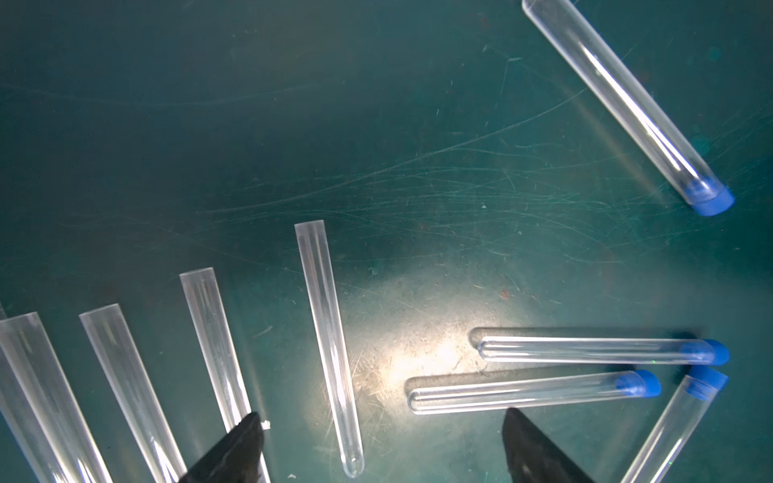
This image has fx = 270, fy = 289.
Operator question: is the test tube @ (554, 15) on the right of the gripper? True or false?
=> true
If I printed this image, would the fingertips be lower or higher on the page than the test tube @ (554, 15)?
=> lower
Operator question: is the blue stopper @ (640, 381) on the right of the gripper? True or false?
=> true
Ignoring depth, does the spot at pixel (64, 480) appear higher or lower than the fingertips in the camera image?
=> lower
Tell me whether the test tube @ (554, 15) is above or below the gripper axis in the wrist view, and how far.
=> 0.128 m up
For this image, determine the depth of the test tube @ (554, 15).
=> 0.141 m
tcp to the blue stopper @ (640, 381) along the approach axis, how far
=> 0.063 m
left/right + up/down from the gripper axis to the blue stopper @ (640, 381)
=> 0.173 m right, then 0.065 m down
